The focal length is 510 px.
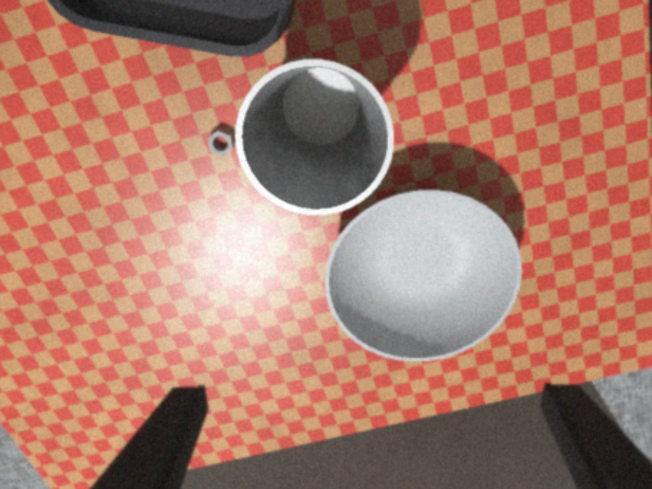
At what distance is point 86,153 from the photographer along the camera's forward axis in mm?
378

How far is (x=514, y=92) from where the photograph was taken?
0.349 metres

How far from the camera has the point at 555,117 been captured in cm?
35.6

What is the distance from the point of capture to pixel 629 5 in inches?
12.69

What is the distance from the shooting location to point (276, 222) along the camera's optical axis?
1.306 ft

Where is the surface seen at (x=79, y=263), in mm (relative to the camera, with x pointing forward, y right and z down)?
(419, -196, 15)

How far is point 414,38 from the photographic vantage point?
336 millimetres

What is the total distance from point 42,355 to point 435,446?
0.499 metres

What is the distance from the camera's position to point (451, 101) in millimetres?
353

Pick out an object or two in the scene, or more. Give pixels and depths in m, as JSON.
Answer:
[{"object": "bowl", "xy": [422, 275], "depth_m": 0.411}, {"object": "nut", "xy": [216, 147], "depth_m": 0.368}, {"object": "cup", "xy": [315, 137], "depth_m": 0.364}]

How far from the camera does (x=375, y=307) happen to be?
0.415m

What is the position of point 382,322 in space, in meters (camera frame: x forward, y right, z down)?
(0.414, 0.046, 0.063)

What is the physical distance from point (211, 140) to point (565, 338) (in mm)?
337
